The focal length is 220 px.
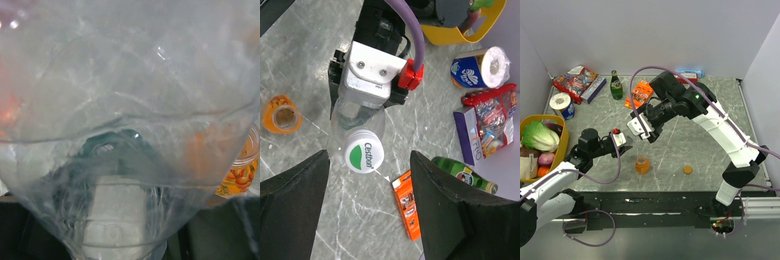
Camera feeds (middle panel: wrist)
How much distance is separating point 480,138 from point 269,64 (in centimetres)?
61.7

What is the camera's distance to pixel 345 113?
209 millimetres

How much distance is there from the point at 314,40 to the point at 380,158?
0.35 metres

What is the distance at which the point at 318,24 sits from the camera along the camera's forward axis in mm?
424

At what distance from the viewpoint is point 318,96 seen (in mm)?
445

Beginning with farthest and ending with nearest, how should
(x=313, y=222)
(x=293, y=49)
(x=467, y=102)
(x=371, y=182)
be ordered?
(x=467, y=102)
(x=371, y=182)
(x=293, y=49)
(x=313, y=222)

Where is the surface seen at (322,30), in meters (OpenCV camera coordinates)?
(-0.136, -0.200, 0.430)

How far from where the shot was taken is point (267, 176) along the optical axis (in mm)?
413

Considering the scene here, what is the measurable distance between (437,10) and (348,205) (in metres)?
0.46

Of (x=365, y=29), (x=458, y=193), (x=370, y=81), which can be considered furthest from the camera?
(x=365, y=29)

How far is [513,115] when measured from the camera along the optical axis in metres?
0.80

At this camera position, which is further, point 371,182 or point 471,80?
point 471,80

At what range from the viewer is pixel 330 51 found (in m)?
0.45

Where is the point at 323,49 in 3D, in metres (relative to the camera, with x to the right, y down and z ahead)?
(-0.137, -0.165, 0.436)

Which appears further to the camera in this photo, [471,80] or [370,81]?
[471,80]

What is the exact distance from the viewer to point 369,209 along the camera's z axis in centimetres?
56.0

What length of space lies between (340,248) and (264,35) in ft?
1.64

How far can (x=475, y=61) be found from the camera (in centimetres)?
57.5

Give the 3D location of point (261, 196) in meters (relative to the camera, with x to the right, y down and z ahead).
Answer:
(-0.042, 0.022, 0.069)

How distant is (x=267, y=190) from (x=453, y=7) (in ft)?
0.66

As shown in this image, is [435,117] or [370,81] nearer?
[370,81]

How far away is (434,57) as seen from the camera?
1.976 feet

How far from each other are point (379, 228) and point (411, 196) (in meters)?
0.12
